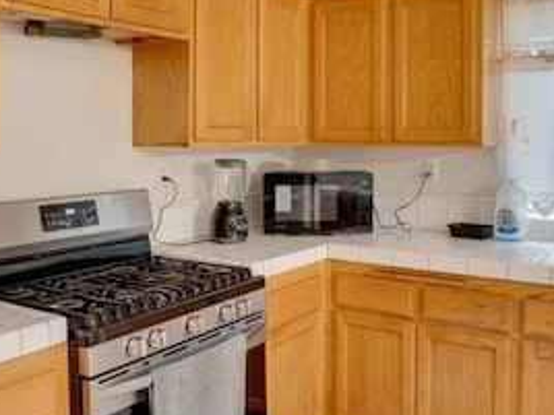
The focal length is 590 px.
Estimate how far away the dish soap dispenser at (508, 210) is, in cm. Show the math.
Edges: (510, 180), (509, 240)
Real size ≈ 29.0 cm
Apparent size = √((510 - 509)² + (240 - 180)²) = 60 px
Depth = focal length · real size / apparent size = 590 · 29.0 / 60 = 285.2 cm
